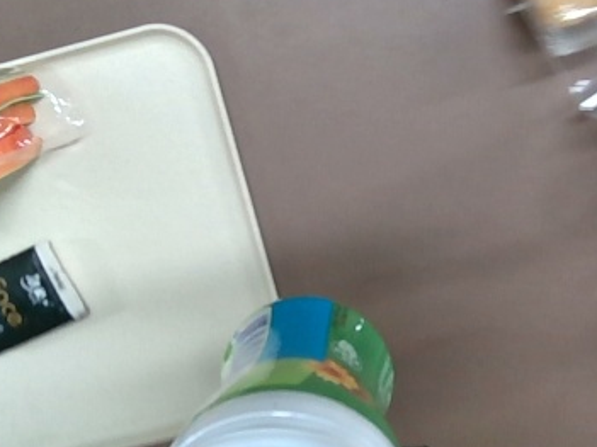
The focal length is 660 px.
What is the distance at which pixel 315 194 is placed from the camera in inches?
16.89

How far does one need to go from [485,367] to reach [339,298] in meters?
0.114

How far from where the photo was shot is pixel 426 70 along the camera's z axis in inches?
16.24

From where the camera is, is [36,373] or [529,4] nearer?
[529,4]

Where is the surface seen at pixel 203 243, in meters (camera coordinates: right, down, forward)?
(-0.062, 0.014, 0.435)

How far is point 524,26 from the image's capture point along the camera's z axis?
40.5 cm

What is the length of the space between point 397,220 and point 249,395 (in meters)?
0.308

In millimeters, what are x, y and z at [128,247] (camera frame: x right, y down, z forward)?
(-111, 16, 437)

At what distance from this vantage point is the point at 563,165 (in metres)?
0.420

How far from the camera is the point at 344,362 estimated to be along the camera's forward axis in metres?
0.158

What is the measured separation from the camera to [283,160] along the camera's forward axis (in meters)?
0.426

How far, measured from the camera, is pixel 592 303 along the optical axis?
0.436 metres

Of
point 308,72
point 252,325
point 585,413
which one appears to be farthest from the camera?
point 585,413

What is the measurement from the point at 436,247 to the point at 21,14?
0.299 meters

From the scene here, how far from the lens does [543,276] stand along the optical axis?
0.434 metres

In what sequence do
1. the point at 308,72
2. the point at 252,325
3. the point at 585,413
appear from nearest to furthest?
the point at 252,325, the point at 308,72, the point at 585,413

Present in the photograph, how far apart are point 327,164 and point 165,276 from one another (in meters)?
0.130

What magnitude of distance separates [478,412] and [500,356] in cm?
4.4

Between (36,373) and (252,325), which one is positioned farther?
(36,373)

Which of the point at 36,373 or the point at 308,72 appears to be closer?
the point at 308,72

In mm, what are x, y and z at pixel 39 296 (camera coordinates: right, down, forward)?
(-162, 46, 418)

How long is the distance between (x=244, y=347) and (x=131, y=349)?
29.8 centimetres

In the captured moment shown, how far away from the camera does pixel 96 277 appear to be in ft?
1.450
